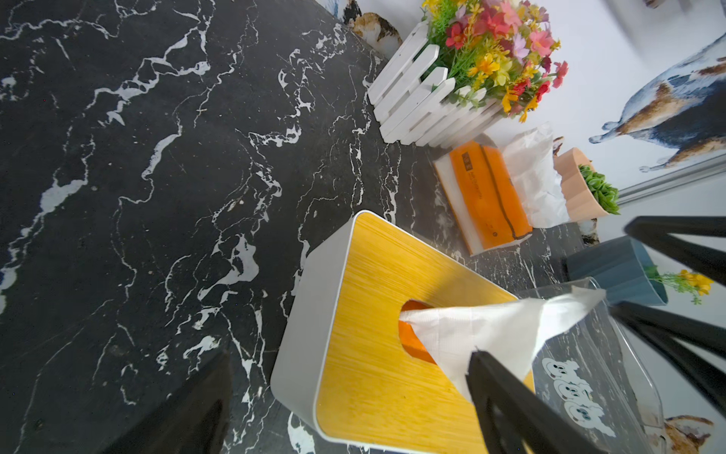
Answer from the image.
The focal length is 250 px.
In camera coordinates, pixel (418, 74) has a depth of 322mm.
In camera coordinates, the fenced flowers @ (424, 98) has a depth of 316mm.
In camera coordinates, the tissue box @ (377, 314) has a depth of 161mm.
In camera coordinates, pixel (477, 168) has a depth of 376mm.
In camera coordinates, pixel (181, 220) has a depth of 202mm.
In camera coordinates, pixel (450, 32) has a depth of 276mm.
